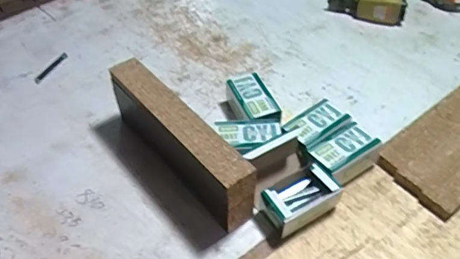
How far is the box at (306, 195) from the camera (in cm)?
69.1
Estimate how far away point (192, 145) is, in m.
0.69
